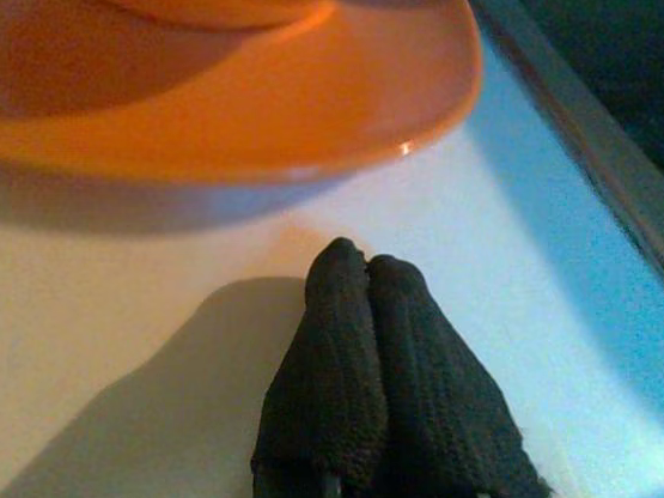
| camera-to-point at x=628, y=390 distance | 109 mm |
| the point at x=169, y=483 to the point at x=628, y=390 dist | 98 mm |
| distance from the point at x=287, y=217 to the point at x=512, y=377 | 62 mm |
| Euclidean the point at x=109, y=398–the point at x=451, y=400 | 60 mm |
